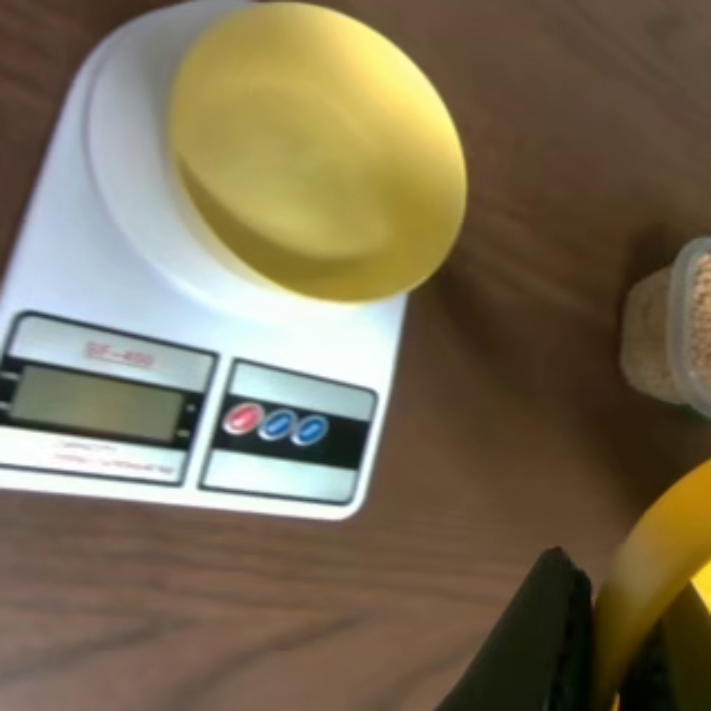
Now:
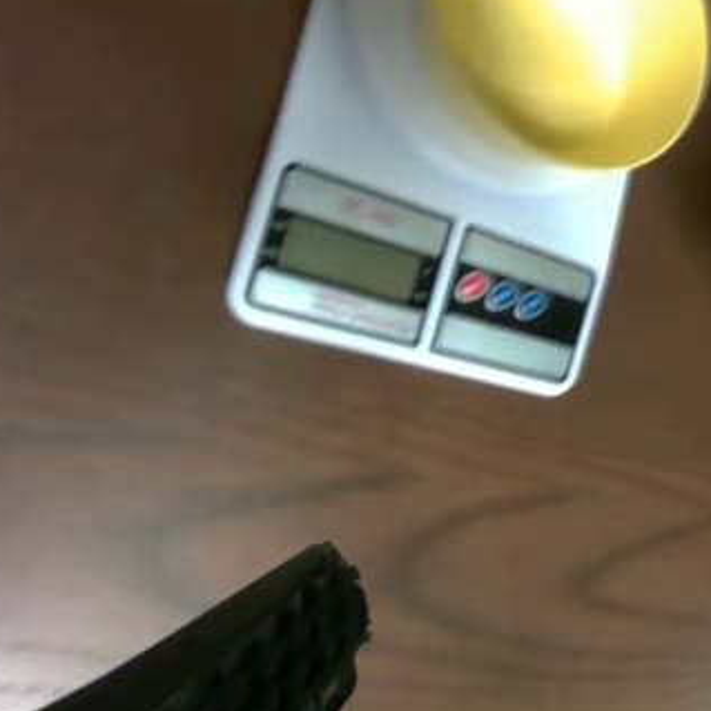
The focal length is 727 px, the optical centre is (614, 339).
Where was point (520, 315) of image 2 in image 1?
[299, 441]
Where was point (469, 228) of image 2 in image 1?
[235, 360]
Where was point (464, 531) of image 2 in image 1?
[246, 673]
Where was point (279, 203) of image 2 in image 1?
[9, 353]
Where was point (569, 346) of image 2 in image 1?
[353, 468]
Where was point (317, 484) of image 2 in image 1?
[64, 648]
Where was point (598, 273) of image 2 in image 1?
[380, 390]
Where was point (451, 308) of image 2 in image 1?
[219, 443]
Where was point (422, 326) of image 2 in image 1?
[186, 465]
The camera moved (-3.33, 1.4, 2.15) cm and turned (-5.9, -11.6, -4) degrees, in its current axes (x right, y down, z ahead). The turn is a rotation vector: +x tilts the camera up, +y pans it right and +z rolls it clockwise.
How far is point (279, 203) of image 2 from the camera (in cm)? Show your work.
Match in image 1: (9, 353)
Lens distortion: too large to triangulate
Estimated depth: about 26.5 cm
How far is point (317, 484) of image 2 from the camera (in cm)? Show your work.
Match in image 1: (64, 648)
Lens distortion: too large to triangulate
Estimated depth: about 29.2 cm
